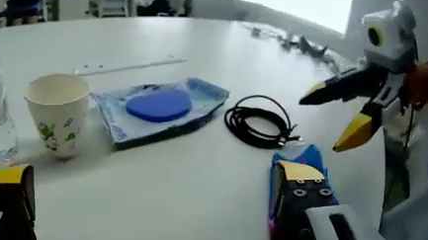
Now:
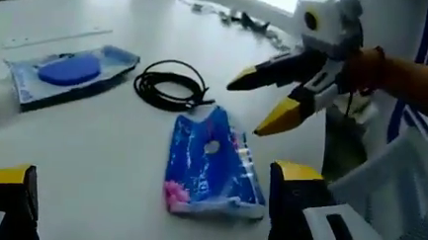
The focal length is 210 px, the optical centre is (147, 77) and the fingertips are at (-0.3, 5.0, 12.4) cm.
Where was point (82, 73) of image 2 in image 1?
[174, 109]
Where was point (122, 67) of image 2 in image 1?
[213, 103]
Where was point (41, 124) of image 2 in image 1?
[137, 166]
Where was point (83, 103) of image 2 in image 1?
[178, 141]
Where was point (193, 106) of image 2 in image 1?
[284, 143]
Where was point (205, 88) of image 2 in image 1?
[291, 125]
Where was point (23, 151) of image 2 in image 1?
[119, 195]
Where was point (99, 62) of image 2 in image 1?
[188, 97]
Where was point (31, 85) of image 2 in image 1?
[121, 121]
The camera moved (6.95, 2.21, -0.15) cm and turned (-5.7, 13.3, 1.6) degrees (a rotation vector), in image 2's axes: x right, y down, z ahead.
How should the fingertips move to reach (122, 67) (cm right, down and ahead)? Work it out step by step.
Same point in image 1: (213, 103)
Lens distortion: too large to triangulate
Depth ≈ 35.2 cm
Right of the camera = (x - centre x) * depth / focal length = (122 - 147) * 35.2 / 210 = -4.2 cm
Down from the camera = (y - centre y) * depth / focal length = (67 - 77) * 35.2 / 210 = -1.7 cm
From the fingertips = (right, down, depth) - fingertips = (-4.2, -1.7, 35.2) - (-0.3, 5.0, 12.4) = (-3.9, -6.7, 22.8) cm
Between the fingers? no
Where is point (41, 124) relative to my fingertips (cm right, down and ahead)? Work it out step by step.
Same point in image 1: (137, 166)
Lens distortion: too large to triangulate
Depth ≈ 22.4 cm
Right of the camera ≈ -12.8 cm
Down from the camera ≈ 5.6 cm
From the fingertips = (right, down, depth) - fingertips = (-12.8, 5.6, 22.4) - (-0.3, 5.0, 12.4) = (-12.5, 0.6, 10.0) cm
Between the fingers? no
